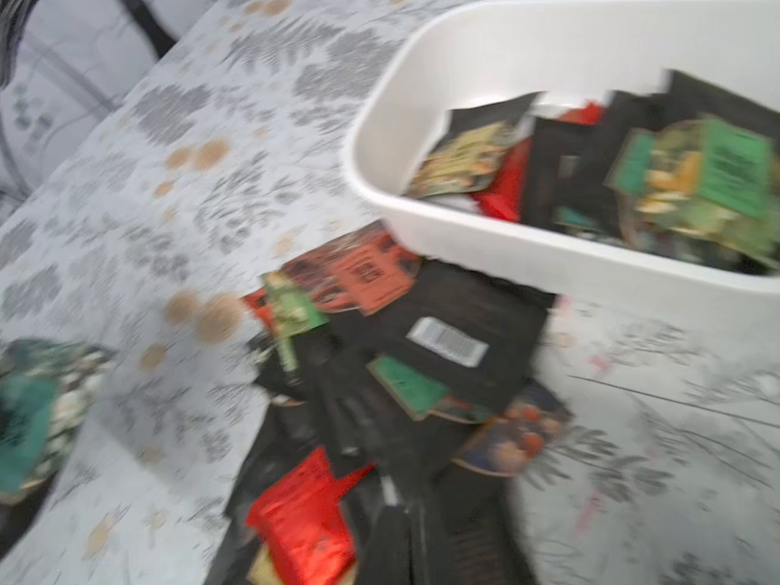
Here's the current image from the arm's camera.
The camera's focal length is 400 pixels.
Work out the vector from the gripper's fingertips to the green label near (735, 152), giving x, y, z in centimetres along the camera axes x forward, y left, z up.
(10.4, -16.3, 11.8)
